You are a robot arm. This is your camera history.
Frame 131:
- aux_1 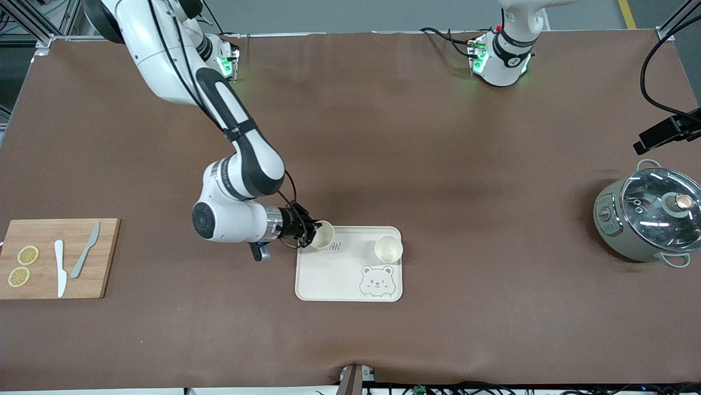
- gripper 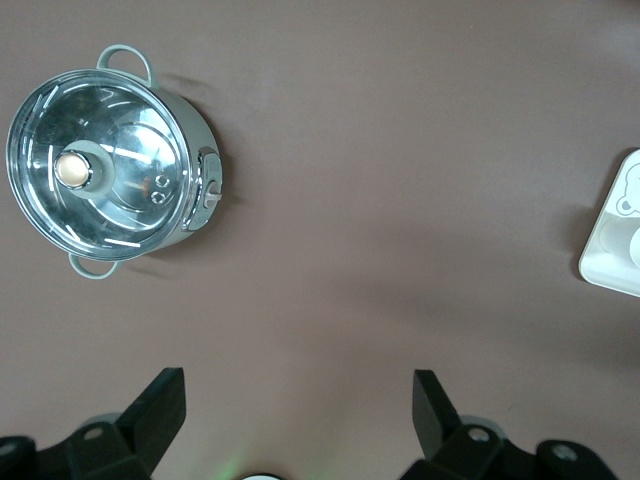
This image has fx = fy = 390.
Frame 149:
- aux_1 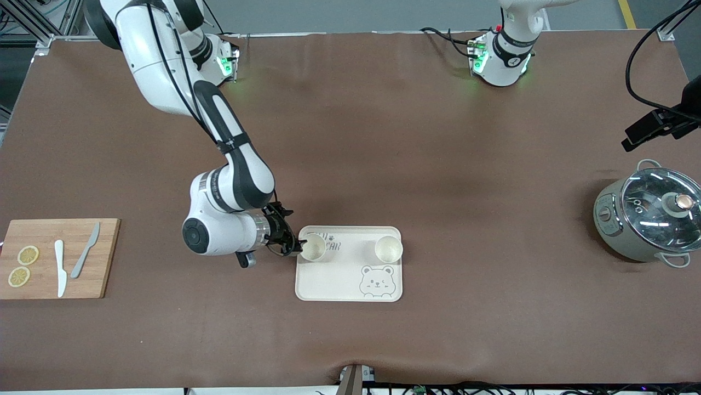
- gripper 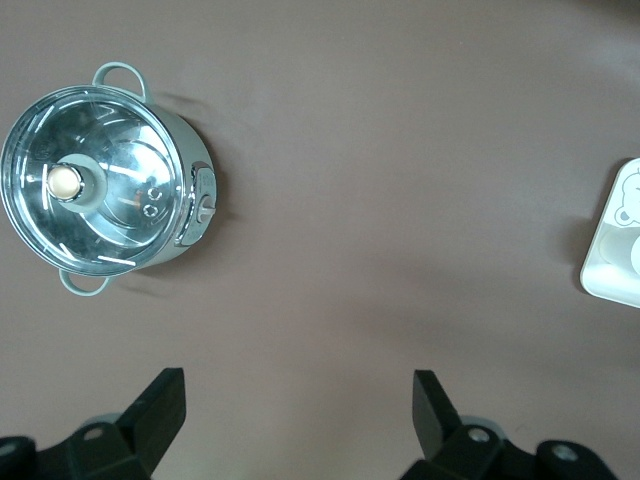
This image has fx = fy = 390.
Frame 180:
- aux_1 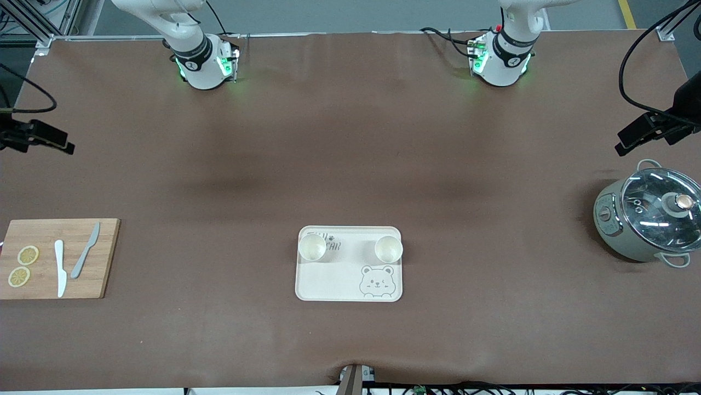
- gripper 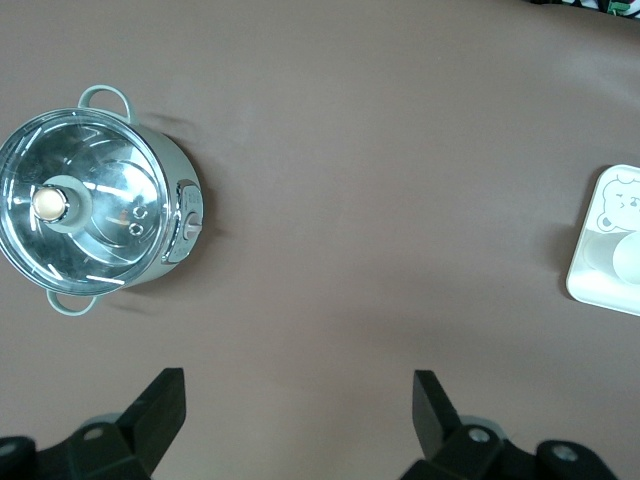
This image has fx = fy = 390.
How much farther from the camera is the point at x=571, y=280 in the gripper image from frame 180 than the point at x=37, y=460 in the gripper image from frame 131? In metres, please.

0.506 m

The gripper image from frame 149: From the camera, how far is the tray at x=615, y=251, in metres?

0.562 m

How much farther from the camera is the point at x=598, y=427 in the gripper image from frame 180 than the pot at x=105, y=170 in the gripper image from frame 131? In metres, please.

0.176 m

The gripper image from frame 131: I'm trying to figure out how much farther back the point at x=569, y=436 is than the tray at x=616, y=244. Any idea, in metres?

0.118 m

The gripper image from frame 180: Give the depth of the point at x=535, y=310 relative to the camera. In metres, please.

0.625 m

